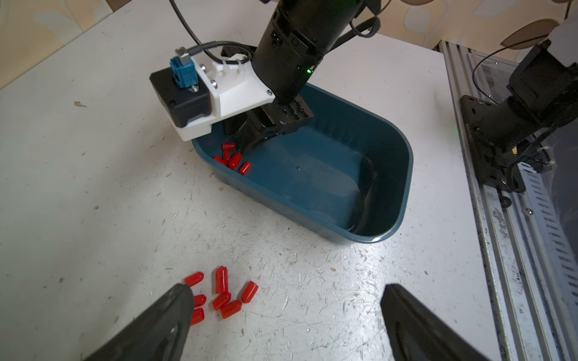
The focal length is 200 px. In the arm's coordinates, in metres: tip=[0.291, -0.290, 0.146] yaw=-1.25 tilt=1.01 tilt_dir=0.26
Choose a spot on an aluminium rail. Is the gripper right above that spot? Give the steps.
Aluminium rail: pixel (516, 218)
Where the gripper would land: (275, 300)
Gap right in the image ≈ 0.350 m
Gap up in the image ≈ 0.098 m
Image right, in the arm's axes = (cos(yaw), sin(yaw)) = (cos(-1.25), sin(-1.25)) = (0.315, -0.949)
Image up, in the arm's axes = (-sin(yaw), cos(yaw)) = (0.949, 0.315)
Move = gap right × image right + gap up × image up = 0.350 × (0.315, -0.949) + 0.098 × (0.949, 0.315) = (0.203, -0.301) m
Target = tip + move = (0.291, -0.290) + (0.203, -0.301) = (0.494, -0.591) m
Length of the move = √(0.203² + (-0.301)²) = 0.363 m
Lined up (within 0.02 m)? 0.363 ≥ 0.02, so no
